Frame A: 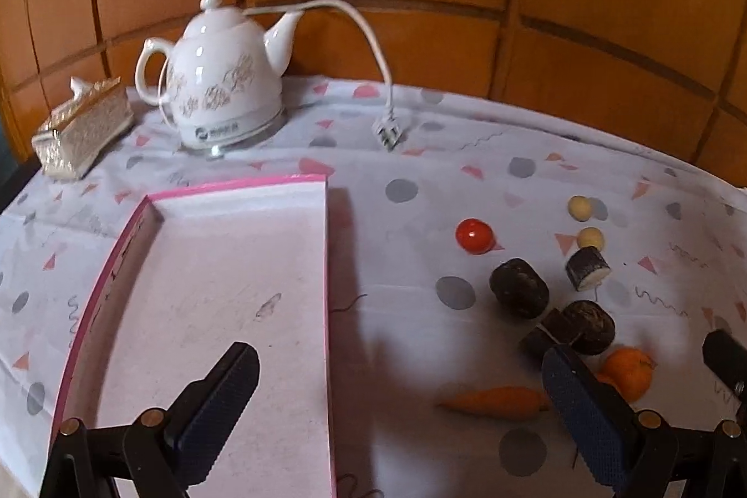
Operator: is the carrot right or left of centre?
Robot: Right.
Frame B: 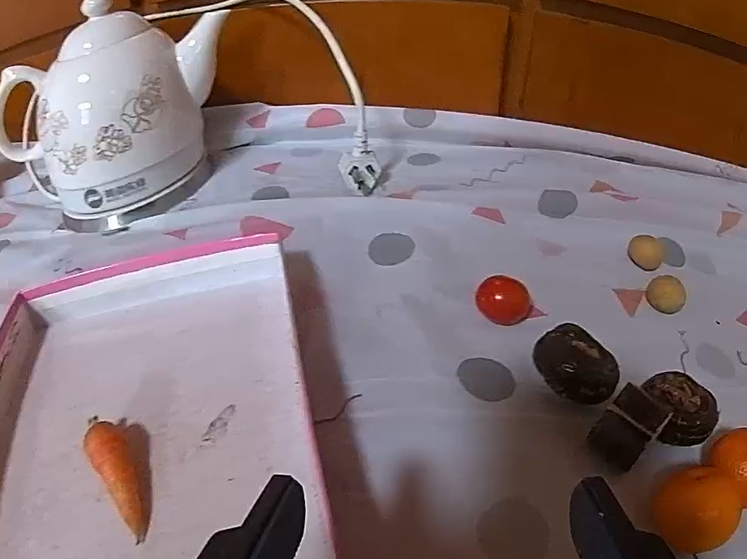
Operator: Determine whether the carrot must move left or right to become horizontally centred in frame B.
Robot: Right.
